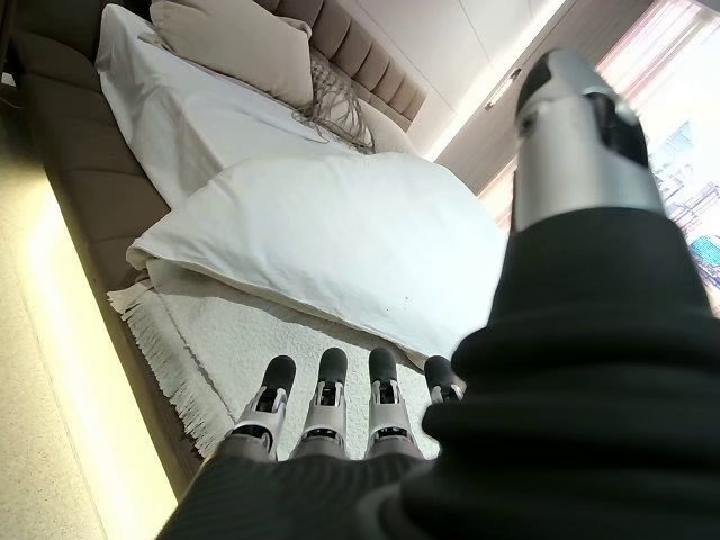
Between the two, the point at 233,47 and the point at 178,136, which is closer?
the point at 178,136

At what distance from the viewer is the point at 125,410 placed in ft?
1.764

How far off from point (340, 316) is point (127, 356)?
1.078ft

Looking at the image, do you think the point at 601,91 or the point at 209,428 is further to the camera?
the point at 209,428

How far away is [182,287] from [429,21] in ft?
7.222

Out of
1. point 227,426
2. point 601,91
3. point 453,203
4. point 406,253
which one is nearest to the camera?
point 601,91

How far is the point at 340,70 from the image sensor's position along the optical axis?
5.501 ft

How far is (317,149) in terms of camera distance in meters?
1.103

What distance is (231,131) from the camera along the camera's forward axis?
2.585ft

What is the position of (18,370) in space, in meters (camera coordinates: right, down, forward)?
(-0.555, 0.155, 0.552)

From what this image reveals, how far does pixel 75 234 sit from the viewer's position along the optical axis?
23.70 inches

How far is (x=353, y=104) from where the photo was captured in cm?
148.8

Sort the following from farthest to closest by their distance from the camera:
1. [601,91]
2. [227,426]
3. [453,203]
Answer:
[453,203] > [227,426] > [601,91]

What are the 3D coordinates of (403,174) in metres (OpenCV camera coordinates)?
(0.129, -0.272, 0.913)

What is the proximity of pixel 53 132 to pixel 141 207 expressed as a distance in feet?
0.877

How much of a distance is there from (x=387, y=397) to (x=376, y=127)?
1740 millimetres

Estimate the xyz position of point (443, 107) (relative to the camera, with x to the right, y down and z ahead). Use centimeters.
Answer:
(68.4, -131.1, 264.2)

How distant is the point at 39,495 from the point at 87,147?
0.636 m

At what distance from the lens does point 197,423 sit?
0.428 m

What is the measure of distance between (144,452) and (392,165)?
808 mm

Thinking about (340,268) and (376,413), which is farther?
(340,268)

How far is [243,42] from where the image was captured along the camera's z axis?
1072 millimetres

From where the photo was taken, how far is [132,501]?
1.684ft
